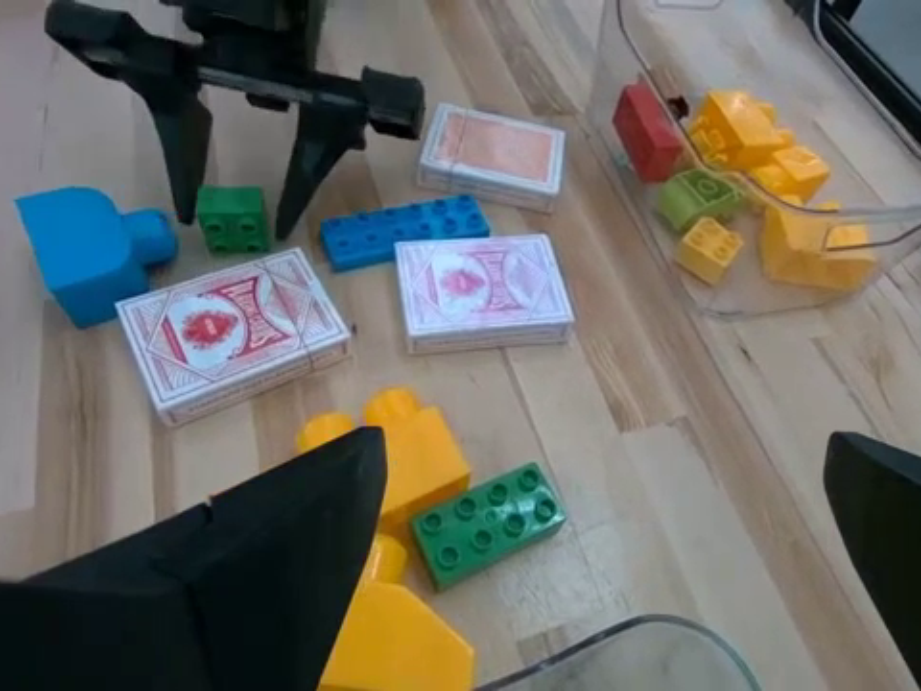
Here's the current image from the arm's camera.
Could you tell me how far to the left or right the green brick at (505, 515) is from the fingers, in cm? 3.2 to the left
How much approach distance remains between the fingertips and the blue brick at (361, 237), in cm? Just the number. 26.6
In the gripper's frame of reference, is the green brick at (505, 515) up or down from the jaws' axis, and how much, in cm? 11.4 down
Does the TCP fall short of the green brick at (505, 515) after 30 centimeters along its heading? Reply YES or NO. NO.
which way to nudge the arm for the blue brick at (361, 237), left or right left
